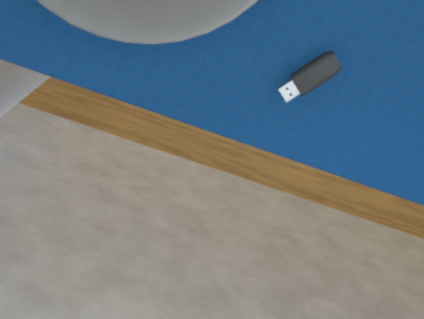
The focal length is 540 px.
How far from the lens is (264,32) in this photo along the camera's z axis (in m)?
0.387

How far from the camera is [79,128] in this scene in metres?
1.333

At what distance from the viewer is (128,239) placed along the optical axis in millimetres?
933

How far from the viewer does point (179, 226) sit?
3.431 ft

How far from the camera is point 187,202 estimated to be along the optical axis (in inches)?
45.73

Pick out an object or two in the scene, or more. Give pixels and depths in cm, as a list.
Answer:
- plug (311, 76): 38.8 cm

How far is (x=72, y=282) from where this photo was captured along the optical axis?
0.769 m

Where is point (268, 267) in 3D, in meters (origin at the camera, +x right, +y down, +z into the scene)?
(0.109, 0.208, 1.019)

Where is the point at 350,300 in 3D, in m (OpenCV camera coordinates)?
(0.265, 0.272, 1.010)

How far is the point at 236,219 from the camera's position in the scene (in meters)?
1.169

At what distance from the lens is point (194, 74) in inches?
15.60
